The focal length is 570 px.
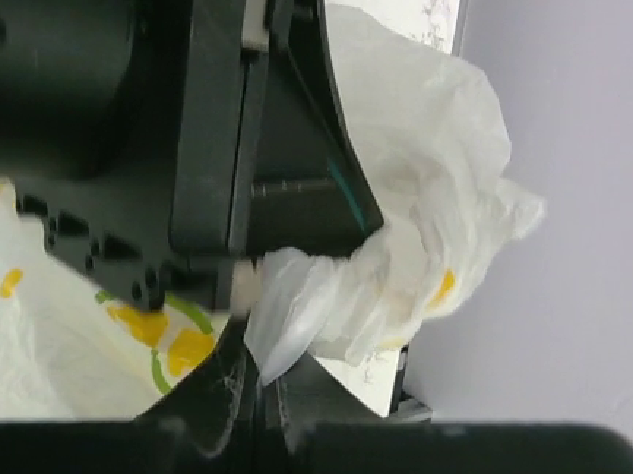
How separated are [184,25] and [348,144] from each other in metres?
0.075

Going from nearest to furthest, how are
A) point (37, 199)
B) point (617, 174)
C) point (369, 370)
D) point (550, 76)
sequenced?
point (37, 199) < point (617, 174) < point (550, 76) < point (369, 370)

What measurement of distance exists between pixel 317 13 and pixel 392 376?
53.4cm

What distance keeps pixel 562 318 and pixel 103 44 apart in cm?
54.0

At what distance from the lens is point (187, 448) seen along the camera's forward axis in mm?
40

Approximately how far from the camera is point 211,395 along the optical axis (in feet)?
0.277

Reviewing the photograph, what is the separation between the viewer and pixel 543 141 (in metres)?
0.549

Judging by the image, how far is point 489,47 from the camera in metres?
0.571

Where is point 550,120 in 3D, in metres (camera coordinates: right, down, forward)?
(0.214, -0.107, 0.543)

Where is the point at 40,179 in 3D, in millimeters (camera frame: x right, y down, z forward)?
(-54, -11, 108)

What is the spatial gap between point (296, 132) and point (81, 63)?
0.214ft

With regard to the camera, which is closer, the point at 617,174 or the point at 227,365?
the point at 227,365

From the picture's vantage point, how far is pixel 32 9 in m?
0.078

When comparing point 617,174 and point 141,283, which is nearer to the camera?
point 141,283

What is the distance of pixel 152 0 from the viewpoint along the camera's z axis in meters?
0.090

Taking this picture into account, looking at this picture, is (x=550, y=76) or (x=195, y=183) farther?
(x=550, y=76)

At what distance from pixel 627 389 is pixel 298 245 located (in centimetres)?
46.1

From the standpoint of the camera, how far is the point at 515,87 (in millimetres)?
565

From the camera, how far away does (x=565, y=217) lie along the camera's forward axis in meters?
0.539

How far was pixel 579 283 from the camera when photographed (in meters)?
0.535

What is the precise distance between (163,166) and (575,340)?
0.527 metres

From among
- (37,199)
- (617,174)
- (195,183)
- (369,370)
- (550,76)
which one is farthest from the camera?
(369,370)

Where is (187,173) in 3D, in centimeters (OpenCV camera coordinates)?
(-2.2, -1.1, 9.4)
